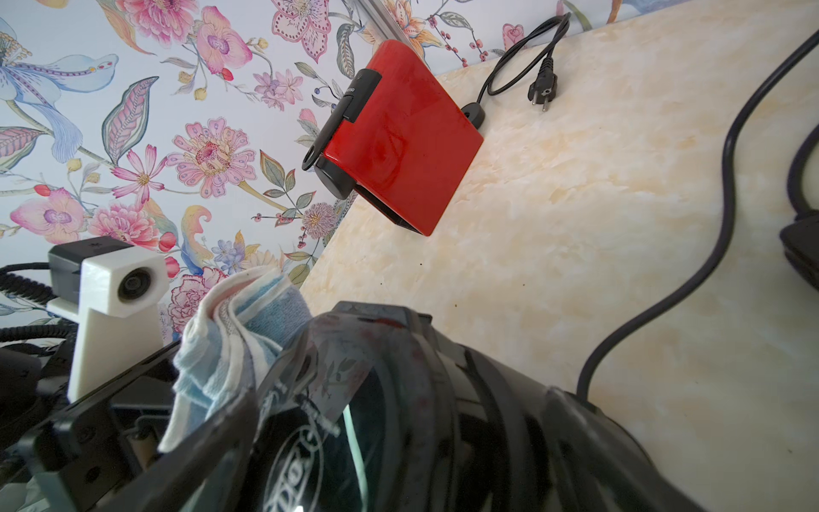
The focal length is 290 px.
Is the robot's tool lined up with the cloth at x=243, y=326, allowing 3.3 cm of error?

no

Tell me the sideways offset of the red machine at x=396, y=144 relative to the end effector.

0.8 cm to the left

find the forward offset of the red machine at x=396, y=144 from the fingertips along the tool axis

around 35.6 cm

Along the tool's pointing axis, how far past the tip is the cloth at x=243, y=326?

around 4.9 cm

